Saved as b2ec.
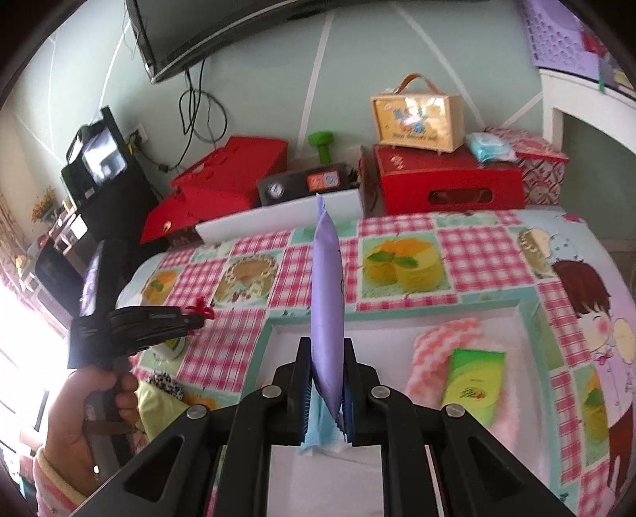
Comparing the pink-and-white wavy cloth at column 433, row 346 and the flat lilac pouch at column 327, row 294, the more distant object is the pink-and-white wavy cloth.
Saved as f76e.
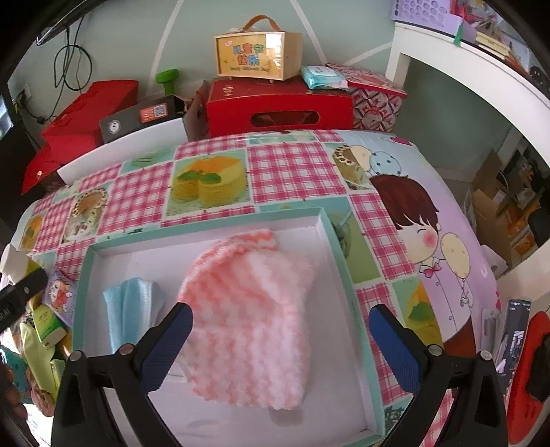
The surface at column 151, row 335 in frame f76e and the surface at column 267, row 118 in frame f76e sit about 450 millimetres from each other.
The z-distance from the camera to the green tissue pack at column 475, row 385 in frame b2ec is 152 millimetres.
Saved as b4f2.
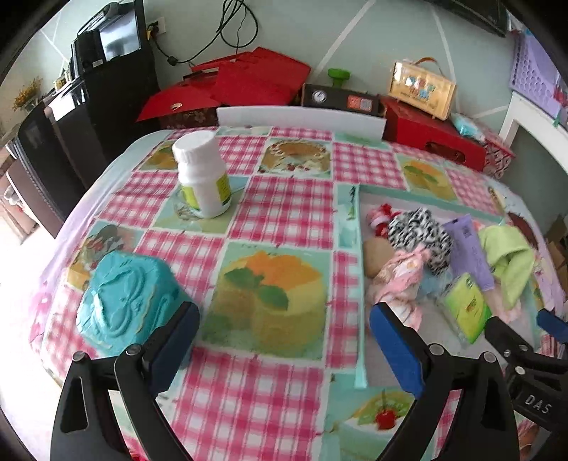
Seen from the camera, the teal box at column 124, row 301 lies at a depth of 112 millimetres.
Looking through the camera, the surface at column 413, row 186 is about 310 millimetres away.
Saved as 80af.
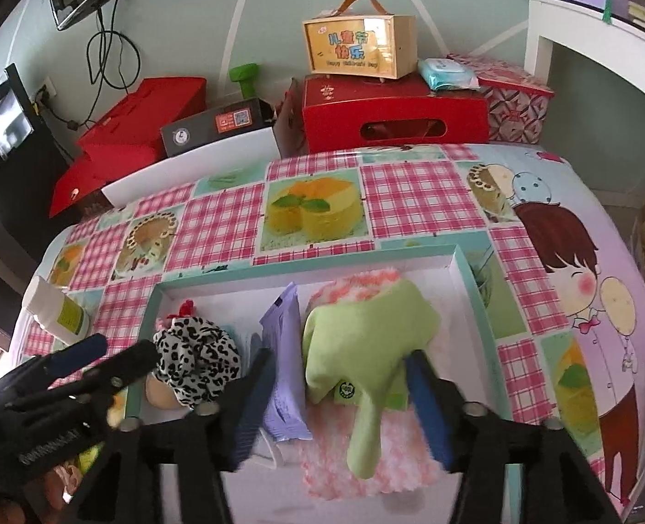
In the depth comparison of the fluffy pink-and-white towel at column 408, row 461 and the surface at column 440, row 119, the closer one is the fluffy pink-and-white towel at column 408, row 461.
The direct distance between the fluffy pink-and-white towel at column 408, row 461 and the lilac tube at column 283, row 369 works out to 100 millimetres.
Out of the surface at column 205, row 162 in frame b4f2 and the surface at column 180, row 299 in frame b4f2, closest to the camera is the surface at column 180, row 299 in frame b4f2.
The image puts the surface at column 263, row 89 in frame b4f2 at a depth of 410 millimetres.
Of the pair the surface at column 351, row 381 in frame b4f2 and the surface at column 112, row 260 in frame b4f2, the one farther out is the surface at column 351, row 381 in frame b4f2.
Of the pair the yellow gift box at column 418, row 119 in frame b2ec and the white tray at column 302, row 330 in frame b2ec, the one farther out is the yellow gift box.
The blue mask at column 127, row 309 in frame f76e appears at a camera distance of 157 millimetres.
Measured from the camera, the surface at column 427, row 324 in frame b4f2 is 176 millimetres away.
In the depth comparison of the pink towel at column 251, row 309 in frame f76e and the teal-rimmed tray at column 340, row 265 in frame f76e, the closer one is the pink towel.
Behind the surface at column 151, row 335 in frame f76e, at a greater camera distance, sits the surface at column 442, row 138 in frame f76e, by 660 millimetres.
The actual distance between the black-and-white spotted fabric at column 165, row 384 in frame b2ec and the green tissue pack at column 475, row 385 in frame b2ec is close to 349 millimetres.
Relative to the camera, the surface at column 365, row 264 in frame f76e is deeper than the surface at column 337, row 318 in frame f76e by 33 millimetres.
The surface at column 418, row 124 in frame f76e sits 678 millimetres from the camera.
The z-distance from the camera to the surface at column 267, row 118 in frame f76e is 400 millimetres.
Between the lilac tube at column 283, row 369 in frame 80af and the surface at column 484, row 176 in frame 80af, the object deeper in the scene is the surface at column 484, row 176 in frame 80af.
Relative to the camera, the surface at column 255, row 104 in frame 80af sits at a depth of 398 millimetres.
